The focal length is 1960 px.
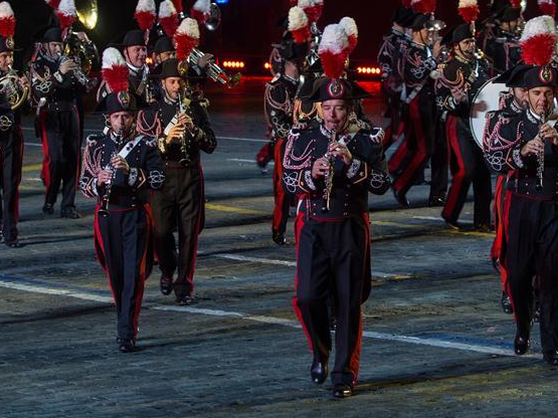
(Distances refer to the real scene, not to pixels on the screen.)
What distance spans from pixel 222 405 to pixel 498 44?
1467 cm

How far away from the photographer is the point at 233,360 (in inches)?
547

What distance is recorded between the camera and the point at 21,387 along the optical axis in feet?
42.8

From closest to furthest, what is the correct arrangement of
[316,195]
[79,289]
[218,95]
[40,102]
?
1. [316,195]
2. [79,289]
3. [40,102]
4. [218,95]

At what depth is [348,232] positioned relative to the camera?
12861 mm

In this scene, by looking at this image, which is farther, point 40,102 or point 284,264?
point 40,102

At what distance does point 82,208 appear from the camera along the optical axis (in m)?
23.1

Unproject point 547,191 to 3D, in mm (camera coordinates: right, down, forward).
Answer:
(1880, -123, 13683)

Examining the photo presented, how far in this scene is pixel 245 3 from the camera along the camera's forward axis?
133 feet

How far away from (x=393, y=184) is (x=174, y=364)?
10.1 metres

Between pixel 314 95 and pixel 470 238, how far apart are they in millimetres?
7487

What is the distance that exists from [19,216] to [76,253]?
3.01 m

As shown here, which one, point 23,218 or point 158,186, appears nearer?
point 158,186

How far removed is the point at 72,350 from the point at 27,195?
10.2m

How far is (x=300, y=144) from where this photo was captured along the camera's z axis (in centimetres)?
1294

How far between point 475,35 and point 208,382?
29.9ft

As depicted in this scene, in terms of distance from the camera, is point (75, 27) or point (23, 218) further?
point (75, 27)

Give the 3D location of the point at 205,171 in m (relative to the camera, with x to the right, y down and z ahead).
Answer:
(-1.00, -0.52, 26.80)

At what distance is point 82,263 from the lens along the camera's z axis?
18948mm

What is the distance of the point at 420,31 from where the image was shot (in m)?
23.2

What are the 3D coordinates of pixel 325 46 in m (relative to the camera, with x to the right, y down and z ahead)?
(0.31, -1.10, 13.32)

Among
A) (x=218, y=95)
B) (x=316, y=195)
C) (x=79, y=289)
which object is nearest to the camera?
(x=316, y=195)

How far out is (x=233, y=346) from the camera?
14.4 m
